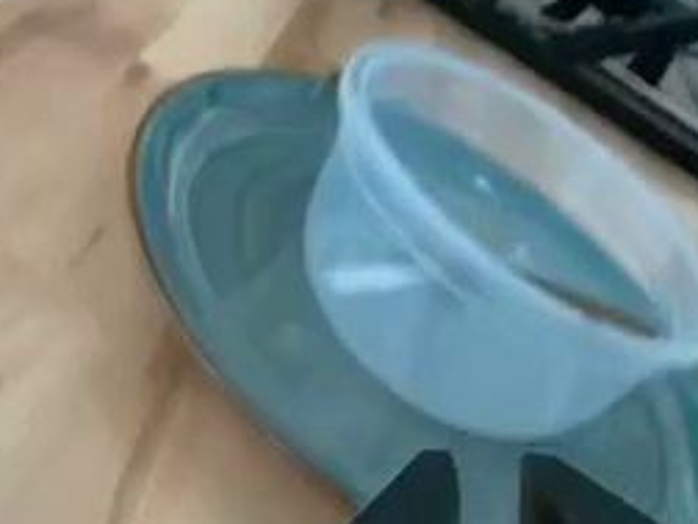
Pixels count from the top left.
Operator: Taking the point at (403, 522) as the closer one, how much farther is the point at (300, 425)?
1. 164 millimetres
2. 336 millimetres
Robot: 1
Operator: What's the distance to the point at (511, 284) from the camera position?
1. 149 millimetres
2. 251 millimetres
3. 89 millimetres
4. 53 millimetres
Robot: 2
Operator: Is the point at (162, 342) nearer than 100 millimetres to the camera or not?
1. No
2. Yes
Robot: 1
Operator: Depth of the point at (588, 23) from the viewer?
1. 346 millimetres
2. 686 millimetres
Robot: 2
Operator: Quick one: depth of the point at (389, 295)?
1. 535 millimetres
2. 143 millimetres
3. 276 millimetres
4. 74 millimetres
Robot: 3
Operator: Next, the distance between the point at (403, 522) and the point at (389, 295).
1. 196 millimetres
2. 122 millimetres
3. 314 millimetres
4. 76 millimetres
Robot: 1
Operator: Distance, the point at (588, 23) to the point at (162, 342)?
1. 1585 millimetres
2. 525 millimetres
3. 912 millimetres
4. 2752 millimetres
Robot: 2
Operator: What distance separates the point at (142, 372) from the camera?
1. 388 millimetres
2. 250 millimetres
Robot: 2
